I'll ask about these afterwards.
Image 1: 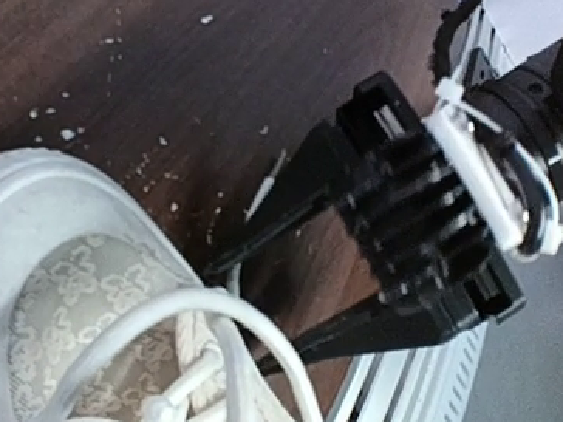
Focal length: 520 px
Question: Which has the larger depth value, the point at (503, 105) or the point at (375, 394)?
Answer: the point at (375, 394)

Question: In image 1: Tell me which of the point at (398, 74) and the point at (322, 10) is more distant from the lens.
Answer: the point at (398, 74)

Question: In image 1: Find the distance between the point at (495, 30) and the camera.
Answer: 61.4 cm

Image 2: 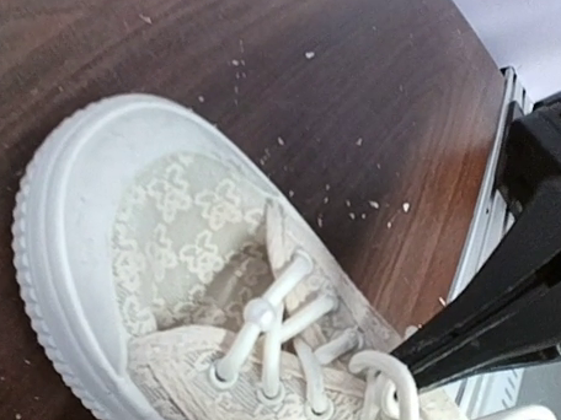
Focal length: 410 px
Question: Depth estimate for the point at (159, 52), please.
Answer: 18.7 cm

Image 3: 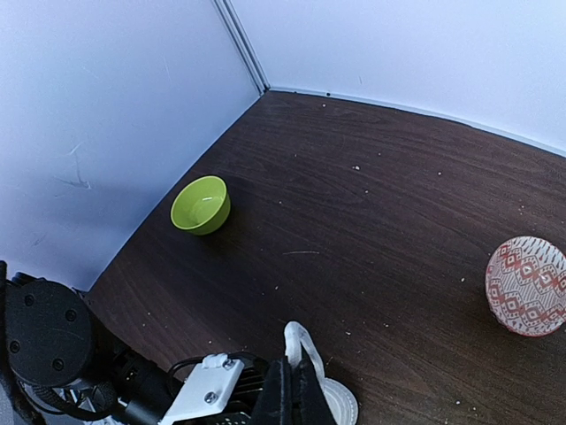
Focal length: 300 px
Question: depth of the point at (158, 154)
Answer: 65.4 cm

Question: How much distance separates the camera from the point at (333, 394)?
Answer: 26.3 cm

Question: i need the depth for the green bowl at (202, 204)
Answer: 54.7 cm

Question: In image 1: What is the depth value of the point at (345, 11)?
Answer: 35.1 cm

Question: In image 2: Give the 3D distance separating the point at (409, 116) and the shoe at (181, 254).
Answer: 23.7 cm

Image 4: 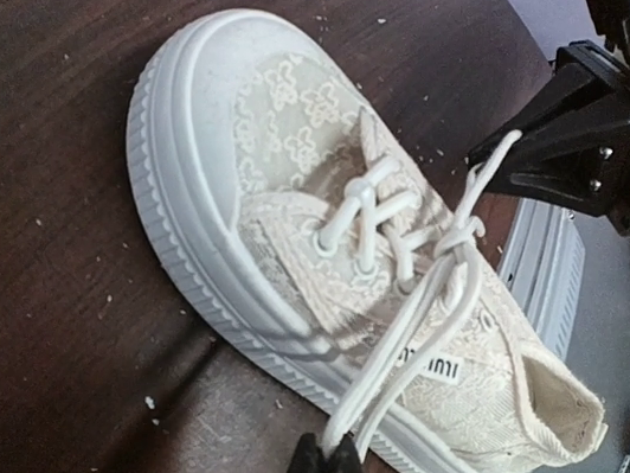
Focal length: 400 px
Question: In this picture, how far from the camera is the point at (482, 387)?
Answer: 12.2 cm

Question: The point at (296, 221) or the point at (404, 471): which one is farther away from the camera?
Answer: the point at (404, 471)

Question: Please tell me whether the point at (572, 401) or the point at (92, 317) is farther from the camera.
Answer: the point at (572, 401)

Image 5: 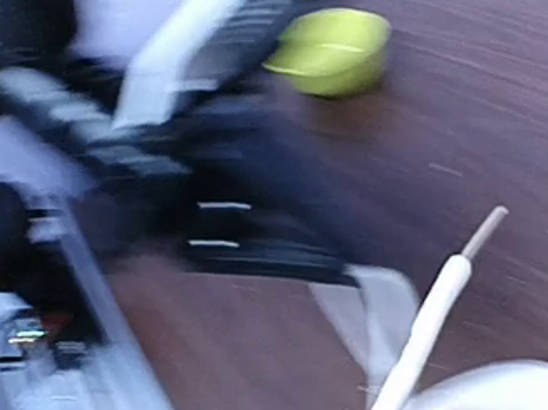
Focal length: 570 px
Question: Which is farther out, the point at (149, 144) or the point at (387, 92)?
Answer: the point at (387, 92)

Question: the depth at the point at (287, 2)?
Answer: 18.2 cm

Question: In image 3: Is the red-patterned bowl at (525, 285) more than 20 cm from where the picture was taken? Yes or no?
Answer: yes

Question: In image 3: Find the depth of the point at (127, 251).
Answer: 56.9 cm

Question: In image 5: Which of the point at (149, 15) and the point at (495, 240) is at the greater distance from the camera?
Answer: the point at (149, 15)

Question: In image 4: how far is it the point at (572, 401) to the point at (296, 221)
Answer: 15.3 cm

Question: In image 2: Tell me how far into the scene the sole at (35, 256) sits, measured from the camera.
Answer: 9.9 cm

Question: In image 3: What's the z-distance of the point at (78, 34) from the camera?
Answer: 41.0 cm

